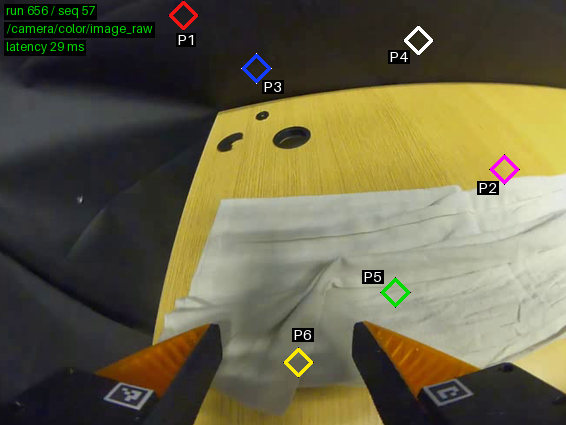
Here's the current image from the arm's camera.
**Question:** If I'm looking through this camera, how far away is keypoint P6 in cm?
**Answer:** 17.1

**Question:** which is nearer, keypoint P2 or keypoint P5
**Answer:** keypoint P5

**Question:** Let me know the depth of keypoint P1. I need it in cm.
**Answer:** 26.3

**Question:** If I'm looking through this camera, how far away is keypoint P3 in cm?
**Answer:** 38.2

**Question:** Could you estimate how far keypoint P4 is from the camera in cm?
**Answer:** 31.0

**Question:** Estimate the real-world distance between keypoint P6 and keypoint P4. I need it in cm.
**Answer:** 48.4

